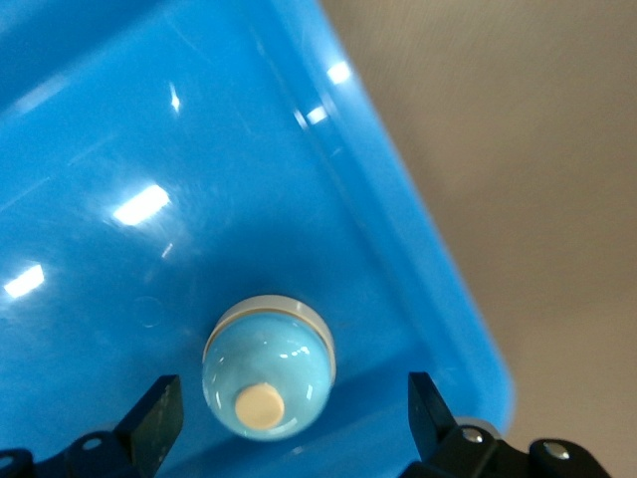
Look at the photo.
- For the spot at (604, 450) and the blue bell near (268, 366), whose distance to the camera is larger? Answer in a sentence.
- I'd go with the spot at (604, 450).
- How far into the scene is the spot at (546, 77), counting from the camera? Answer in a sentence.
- It's roughly 17.0 cm from the lens.
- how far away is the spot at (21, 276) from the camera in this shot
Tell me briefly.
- Roughly 18.9 cm from the viewpoint.
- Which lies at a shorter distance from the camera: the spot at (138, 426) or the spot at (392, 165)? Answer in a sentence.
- That would be the spot at (138, 426).
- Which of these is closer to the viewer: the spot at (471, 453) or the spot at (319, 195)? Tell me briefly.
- The spot at (471, 453), by the look of it.
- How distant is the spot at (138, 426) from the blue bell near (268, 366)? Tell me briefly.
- roughly 5.6 cm
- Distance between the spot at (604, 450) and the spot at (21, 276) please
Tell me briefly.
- ~32.6 cm
